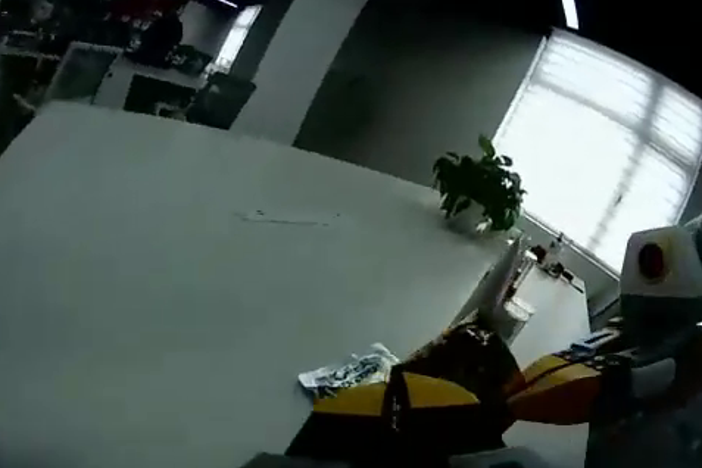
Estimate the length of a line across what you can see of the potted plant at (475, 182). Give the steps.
Real size: about 31.5 cm
Edge pixels: (461, 156), (500, 230)
Size in pixels = sqrt((500 - 461)^2 + (230 - 156)^2) = 84 px
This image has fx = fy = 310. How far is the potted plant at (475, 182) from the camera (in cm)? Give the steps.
Distance = focal length * real size / size in pixels = 310 * 31.5 / 84 = 116.2 cm
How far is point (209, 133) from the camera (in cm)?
75.4
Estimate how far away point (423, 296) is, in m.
0.489
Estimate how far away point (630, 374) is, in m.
0.106
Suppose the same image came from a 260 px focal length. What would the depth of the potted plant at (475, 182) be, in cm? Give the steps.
Distance = focal length * real size / size in pixels = 260 * 31.5 / 84 = 97.5 cm
